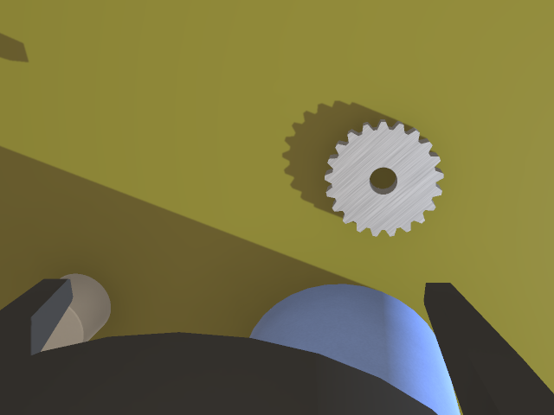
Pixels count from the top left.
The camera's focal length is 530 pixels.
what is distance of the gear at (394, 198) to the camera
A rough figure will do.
about 7in

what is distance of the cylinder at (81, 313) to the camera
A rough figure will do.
about 8in

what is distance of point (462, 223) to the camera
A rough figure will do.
about 8in

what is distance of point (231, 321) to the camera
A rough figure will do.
about 9in

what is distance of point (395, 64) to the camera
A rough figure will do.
about 7in

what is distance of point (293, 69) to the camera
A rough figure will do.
about 7in

